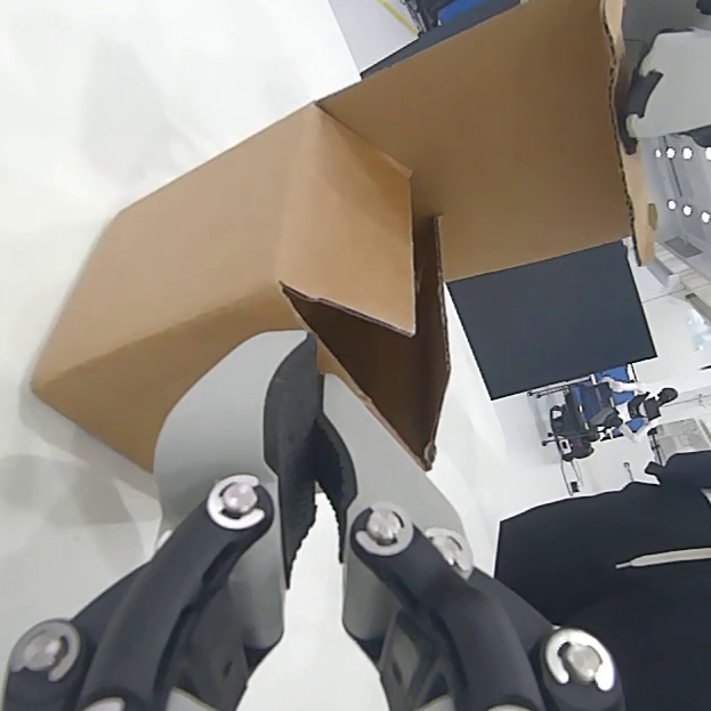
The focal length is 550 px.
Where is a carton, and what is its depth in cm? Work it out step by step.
Location: (482, 153)
Endpoints: (293, 114), (440, 408)
Span in the image = sqrt((440 - 293)**2 + (408 - 114)**2) = 329 px
Physical span ~ 9.9 cm
Distance = focal length * physical span / span in the image = 550 * 9.9 / 329 = 16.6 cm
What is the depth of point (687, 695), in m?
0.63
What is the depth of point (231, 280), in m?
0.12
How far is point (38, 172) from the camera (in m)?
0.17
